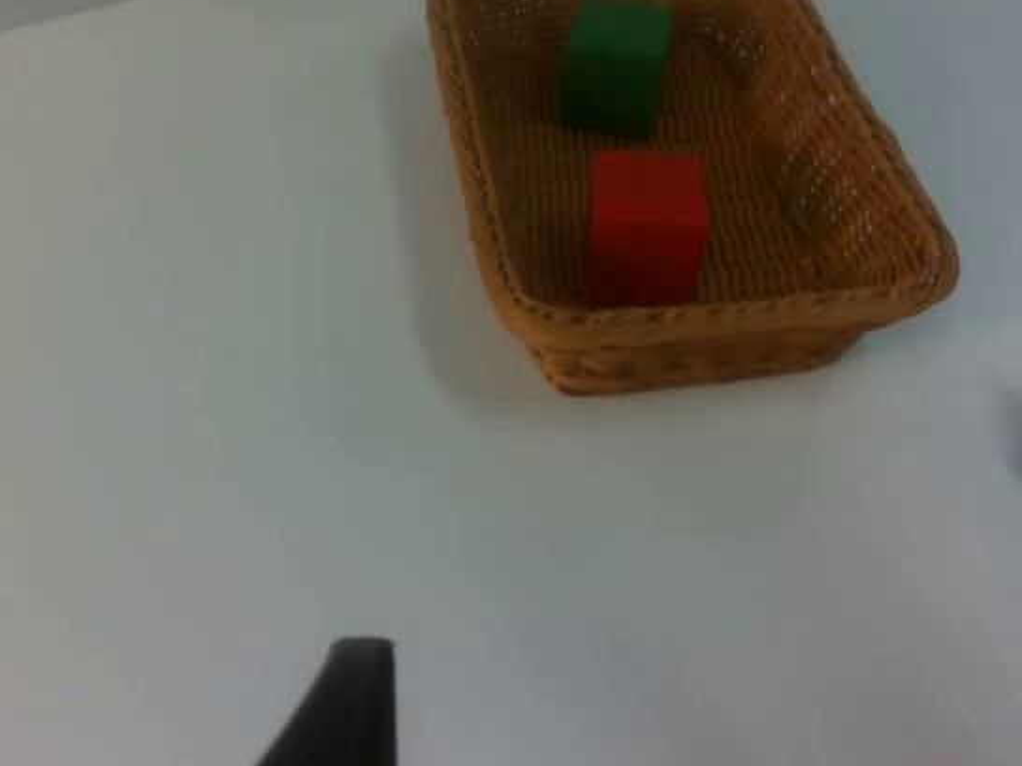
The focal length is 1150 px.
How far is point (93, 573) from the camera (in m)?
0.454
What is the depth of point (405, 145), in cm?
62.8
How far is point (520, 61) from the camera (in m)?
0.654
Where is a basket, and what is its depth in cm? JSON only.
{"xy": [702, 328], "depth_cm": 45.3}
